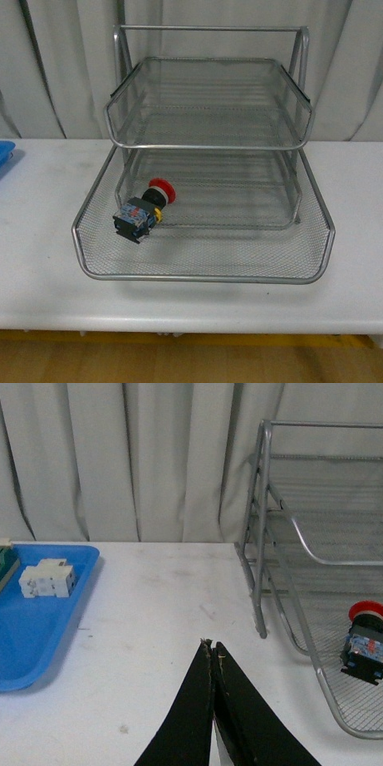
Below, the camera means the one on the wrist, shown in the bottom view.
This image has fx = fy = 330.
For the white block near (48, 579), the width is 8.4cm.
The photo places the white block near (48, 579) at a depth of 52.1cm.
